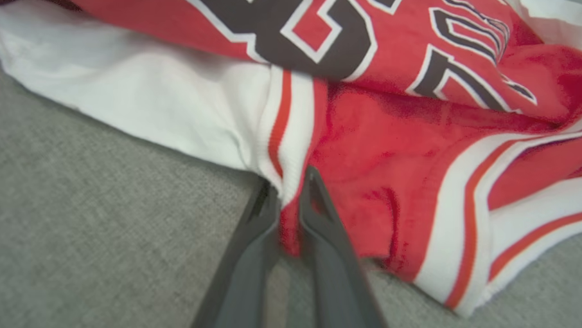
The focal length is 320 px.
Q1. How far does the camera sit from point column 42, row 170?
A1. 9.4 centimeters

Q2. I want to know how far point column 515, row 327 is from the camera.
A2. 10.3 centimeters

Q3. What is the depth value of point column 399, row 205?
A3. 9.8 centimeters

Q4. Distance of point column 399, row 311 from the lens?
A4. 9.7 centimeters

Q5. Work out how far point column 82, row 210 is from the camera's viewpoint.
A5. 9.2 centimeters

Q6. What's the spatial distance between point column 212, row 133 and point column 300, row 155?
A6. 3.0 centimeters

Q7. So how far is point column 42, row 170 from point column 82, row 210?
A7. 1.9 centimeters

Q8. In this picture, how far from the camera is point column 300, row 155?
A8. 9.3 centimeters

